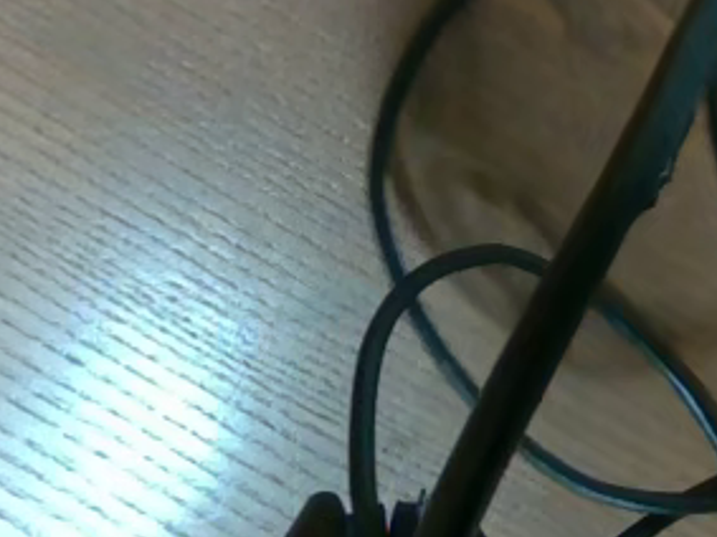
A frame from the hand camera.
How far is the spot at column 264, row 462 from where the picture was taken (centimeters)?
~21.8 centimeters
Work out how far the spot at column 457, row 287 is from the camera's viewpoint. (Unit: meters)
~0.208 meters
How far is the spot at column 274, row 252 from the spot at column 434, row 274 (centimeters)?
~4.0 centimeters
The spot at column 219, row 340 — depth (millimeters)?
~212 millimeters
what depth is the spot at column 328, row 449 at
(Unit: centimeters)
~21.8 centimeters
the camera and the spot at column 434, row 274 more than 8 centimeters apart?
yep
